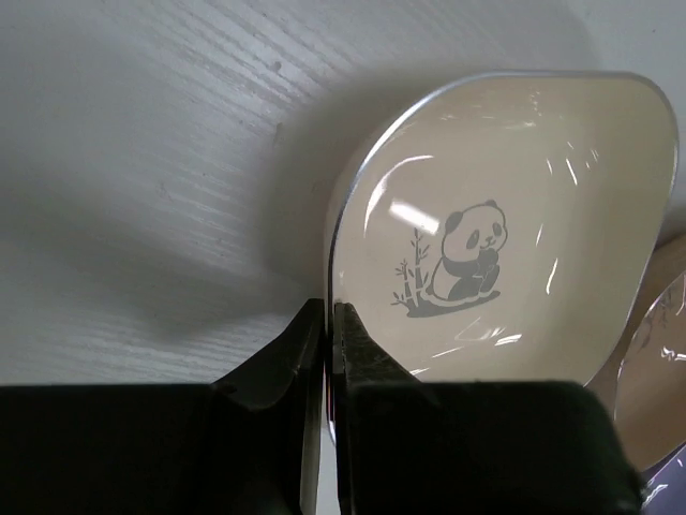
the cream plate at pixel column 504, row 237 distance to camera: 17.4 centimeters
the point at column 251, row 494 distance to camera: 5.3 centimeters
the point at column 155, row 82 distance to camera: 10.7 centimeters
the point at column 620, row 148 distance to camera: 17.1 centimeters
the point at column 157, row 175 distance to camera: 11.5 centimeters
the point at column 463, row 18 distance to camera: 13.5 centimeters
